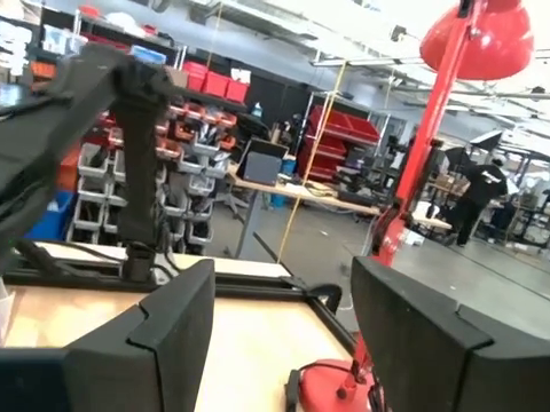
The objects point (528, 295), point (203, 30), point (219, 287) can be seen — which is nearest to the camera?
point (219, 287)

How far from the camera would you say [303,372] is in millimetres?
544

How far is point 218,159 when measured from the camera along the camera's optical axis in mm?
2385

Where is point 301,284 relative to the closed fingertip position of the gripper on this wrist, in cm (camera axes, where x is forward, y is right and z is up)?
(74.2, 5.8, -16.0)

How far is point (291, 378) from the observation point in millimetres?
520

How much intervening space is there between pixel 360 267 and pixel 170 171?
2.397 m

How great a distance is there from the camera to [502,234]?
5620mm

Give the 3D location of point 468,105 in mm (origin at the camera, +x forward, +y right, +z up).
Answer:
(5482, 2730, 1427)

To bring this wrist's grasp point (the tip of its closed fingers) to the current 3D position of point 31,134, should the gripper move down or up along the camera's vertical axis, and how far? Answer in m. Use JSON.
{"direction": "up", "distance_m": 0.075}

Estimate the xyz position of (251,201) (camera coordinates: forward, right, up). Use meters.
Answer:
(2.826, -0.186, 0.030)

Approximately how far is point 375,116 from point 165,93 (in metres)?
5.656

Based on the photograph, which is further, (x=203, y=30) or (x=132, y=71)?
(x=203, y=30)

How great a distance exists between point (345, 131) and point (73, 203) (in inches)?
158.03

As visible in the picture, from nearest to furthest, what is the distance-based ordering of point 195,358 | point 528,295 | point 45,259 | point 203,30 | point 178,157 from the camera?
point 195,358 < point 45,259 < point 178,157 < point 528,295 < point 203,30

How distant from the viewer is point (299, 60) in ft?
18.207

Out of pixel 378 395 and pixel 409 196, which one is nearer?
pixel 409 196

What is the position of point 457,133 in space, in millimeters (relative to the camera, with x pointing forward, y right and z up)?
(5622, 2653, 1063)

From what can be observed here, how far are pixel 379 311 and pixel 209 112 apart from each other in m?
2.376

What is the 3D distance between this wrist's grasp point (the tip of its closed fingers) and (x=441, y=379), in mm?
52

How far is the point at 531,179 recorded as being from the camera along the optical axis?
5508 millimetres

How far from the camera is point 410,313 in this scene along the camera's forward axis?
0.075m

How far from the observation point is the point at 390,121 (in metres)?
5.697

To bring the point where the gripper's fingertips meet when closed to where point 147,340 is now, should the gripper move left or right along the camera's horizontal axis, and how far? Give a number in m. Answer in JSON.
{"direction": "left", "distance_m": 0.022}

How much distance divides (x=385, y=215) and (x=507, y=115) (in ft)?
20.080

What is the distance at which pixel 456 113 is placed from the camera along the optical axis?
18.331ft

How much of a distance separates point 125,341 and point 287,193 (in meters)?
2.482

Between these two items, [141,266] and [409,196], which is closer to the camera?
[409,196]
